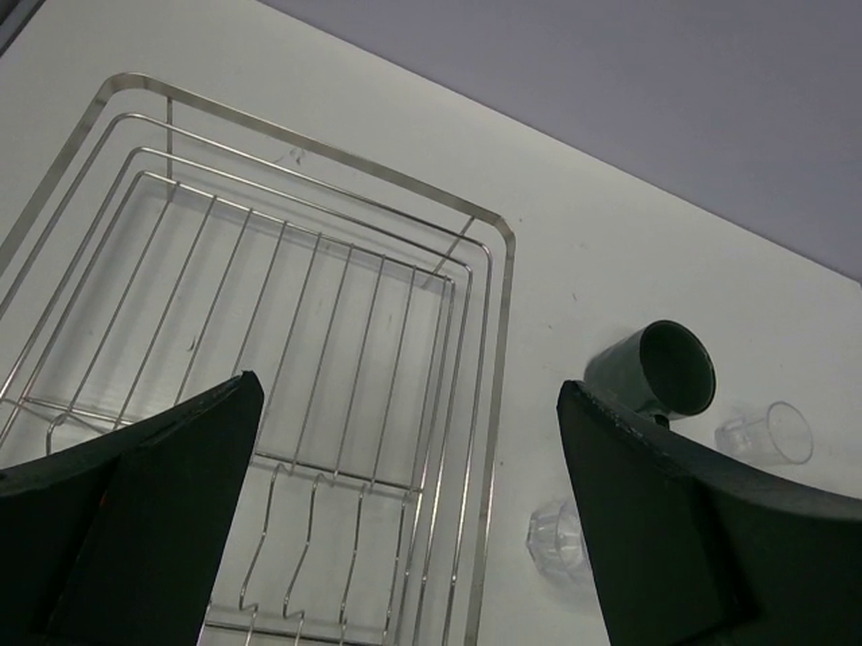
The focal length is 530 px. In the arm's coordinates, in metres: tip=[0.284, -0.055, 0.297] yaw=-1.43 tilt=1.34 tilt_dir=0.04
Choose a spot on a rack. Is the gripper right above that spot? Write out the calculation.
Rack: at (178, 259)
Where the gripper would land: (268, 500)
Error right in the image ≈ -0.097 m
Error up in the image ≈ 0.181 m
Image right, in the arm's axes = (cos(yaw), sin(yaw)) = (cos(-1.43), sin(-1.43)) = (0.140, -0.990)
Image up, in the arm's axes = (-sin(yaw), cos(yaw)) = (0.990, 0.140)
Move = error right × image right + error up × image up = -0.097 × (0.140, -0.990) + 0.181 × (0.990, 0.140) = (0.166, 0.121) m
Target = tip + move = (0.284, -0.055) + (0.166, 0.121) = (0.450, 0.066) m
Distance to move = √(0.166² + 0.121²) = 0.205 m
Lined up (within 0.02 m)? 0.205 ≥ 0.02, so no
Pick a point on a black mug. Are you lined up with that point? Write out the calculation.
Black mug: at (641, 373)
Where the gripper would land: (268, 500)
Error right in the image ≈ 0.290 m
Error up in the image ≈ 0.112 m
Image right, in the arm's axes = (cos(yaw), sin(yaw)) = (cos(-1.43), sin(-1.43)) = (0.140, -0.990)
Image up, in the arm's axes = (-sin(yaw), cos(yaw)) = (0.990, 0.140)
Move = error right × image right + error up × image up = 0.290 × (0.140, -0.990) + 0.112 × (0.990, 0.140) = (0.151, -0.271) m
Target = tip + move = (0.284, -0.055) + (0.151, -0.271) = (0.435, -0.326) m
Distance to move = √(0.151² + (-0.271)²) = 0.310 m
Lined up (within 0.02 m)? 0.310 ≥ 0.02, so no
